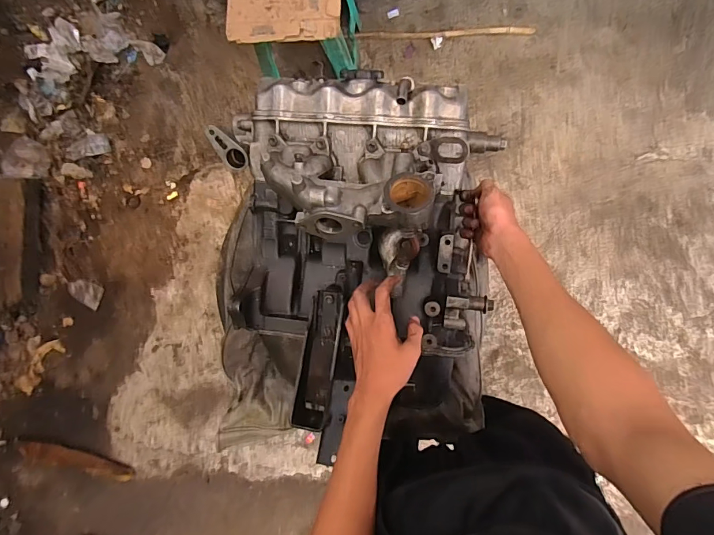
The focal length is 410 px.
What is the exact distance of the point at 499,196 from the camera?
1.727ft

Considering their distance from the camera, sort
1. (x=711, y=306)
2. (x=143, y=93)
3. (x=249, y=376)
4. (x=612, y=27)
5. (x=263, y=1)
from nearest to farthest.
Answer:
(x=249, y=376) → (x=263, y=1) → (x=711, y=306) → (x=612, y=27) → (x=143, y=93)

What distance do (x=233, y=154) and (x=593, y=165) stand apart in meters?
1.170

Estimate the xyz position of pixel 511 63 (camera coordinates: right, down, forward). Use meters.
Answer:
(0.521, -0.686, 1.387)

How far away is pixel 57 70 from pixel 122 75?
21.3 cm

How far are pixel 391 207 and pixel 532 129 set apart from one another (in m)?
1.077

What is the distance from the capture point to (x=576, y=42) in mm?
1357

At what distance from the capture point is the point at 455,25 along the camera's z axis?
1422 mm

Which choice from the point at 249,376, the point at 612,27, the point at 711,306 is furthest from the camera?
the point at 612,27

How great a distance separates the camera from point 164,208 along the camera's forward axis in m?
1.459

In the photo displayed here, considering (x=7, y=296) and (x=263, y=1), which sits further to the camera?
(x=7, y=296)

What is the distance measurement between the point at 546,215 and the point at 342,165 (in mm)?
945

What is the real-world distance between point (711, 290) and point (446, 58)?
1097 millimetres

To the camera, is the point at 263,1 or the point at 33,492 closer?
the point at 263,1

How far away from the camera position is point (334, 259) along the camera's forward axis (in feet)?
2.093

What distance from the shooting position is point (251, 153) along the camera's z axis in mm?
635

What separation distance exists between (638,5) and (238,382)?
1.668m

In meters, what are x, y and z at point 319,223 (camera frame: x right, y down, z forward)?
(-0.049, -0.057, 0.536)

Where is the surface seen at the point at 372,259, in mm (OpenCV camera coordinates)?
(24, -13, 631)

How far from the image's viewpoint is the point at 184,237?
144.1 cm

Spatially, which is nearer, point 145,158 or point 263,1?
point 263,1

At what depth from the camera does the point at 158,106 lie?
1.489 meters

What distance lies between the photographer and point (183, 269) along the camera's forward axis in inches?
56.13
